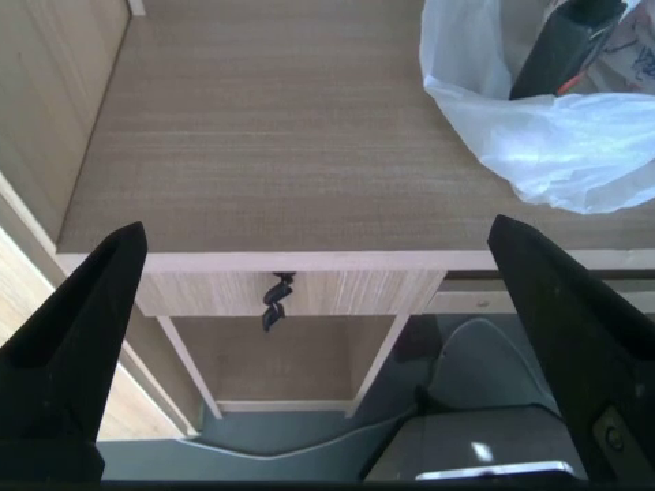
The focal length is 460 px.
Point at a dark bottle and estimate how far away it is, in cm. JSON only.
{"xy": [575, 47], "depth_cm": 31.9}
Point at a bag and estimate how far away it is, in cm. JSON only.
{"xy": [575, 123], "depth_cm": 28.6}
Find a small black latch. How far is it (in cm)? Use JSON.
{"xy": [273, 300], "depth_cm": 35.4}
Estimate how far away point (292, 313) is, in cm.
43.3
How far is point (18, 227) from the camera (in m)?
0.290
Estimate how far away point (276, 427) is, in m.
0.878
